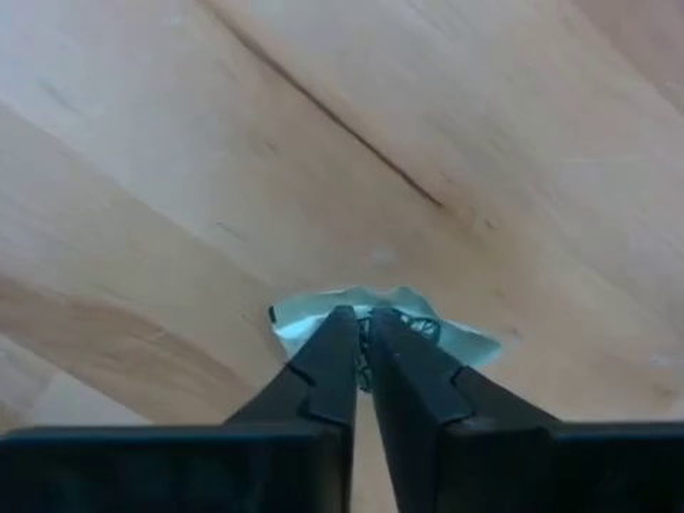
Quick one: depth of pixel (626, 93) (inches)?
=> 4.0 in
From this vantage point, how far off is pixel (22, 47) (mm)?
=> 85 mm
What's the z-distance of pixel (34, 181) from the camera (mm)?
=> 92 mm
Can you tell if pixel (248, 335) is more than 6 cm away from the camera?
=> Yep
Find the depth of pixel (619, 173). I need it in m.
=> 0.105 m
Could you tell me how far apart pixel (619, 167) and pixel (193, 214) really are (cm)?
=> 9.4 cm
